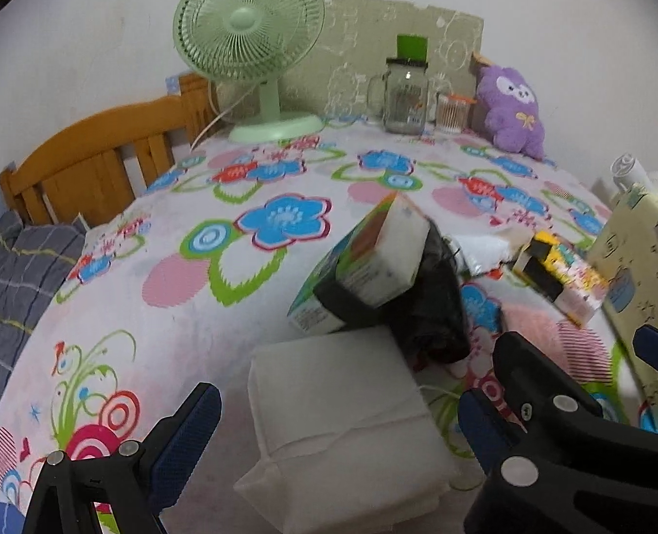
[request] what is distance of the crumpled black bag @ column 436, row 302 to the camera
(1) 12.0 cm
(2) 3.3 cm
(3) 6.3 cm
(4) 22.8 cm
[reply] 1
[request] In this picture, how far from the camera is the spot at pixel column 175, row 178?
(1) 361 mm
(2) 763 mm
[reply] 1
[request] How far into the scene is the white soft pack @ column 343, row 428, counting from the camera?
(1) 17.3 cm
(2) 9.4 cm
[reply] 2
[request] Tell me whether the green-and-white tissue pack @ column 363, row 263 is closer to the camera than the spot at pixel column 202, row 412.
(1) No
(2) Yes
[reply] 1
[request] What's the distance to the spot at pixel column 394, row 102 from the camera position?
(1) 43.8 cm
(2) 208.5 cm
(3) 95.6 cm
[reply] 1
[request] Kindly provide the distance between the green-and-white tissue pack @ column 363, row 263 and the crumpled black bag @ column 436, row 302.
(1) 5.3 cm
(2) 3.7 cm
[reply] 2
